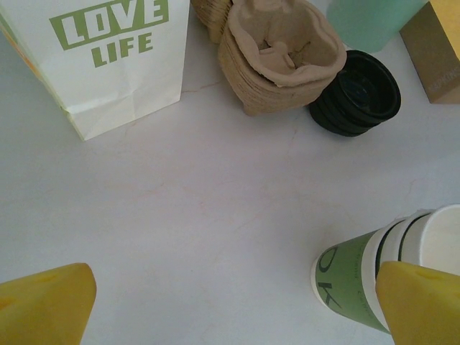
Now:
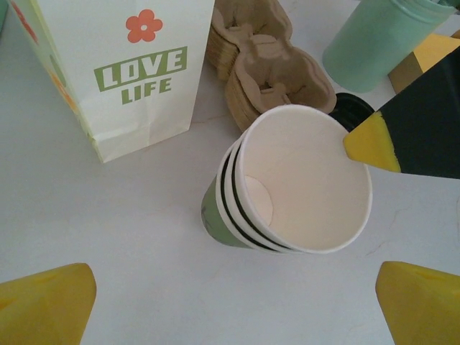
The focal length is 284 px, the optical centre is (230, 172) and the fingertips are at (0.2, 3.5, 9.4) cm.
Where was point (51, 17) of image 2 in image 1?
out of view
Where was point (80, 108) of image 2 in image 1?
[42, 72]
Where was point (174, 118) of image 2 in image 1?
[161, 85]
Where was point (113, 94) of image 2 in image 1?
[81, 54]
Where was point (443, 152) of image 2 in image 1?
out of view
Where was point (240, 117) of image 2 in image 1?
[236, 81]
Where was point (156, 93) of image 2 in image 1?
[135, 52]
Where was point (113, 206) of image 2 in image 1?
[99, 188]
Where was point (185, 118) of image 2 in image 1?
[174, 85]
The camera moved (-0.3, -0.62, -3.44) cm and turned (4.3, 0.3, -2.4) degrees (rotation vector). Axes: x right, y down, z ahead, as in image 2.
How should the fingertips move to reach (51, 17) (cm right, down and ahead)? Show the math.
Same point in image 1: out of view, so can't triangulate
Estimated depth ≈ 15.1 cm
Right of the camera ≈ -9.7 cm
Down from the camera ≈ -8.3 cm
Offset = (right, down, depth) − fingertips = (-9.7, -8.3, 15.1) − (0.2, 3.5, 9.4) = (-9.9, -11.8, 5.7) cm
Between the fingers? no
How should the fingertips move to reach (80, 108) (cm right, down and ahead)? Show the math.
Same point in image 1: (42, 72)
Lens distortion: small
Without the rotation = (42, 72) rotated by (-4.3, -0.3, 2.4) degrees = (48, 88)
Shift in x = 48 − 80 = -32 px
Pixels from centre = 48 − 230 = -182 px
Depth = (focal length × move right − pixels from centre × move ahead) ÷ shift = (284 × (-0.3) − (-182) × (-3.44)) ÷ (-32) = (-85.2 − 626.08) ÷ (-32) = -711.28 ÷ (-32) = 22.2 cm
Right of the camera = (x − centre x) × depth ÷ focal length = (80 − 230) × 22.2 ÷ 284 = -11.7 cm
Down from the camera = (y − centre y) × depth ÷ focal length = (108 − 172) × 22.2 ÷ 284 = -5.0 cm
Offset = (right, down, depth) − fingertips = (-11.7, -5.0, 22.2) − (0.2, 3.5, 9.4) = (-11.9, -8.5, 12.8) cm
Between the fingers? no
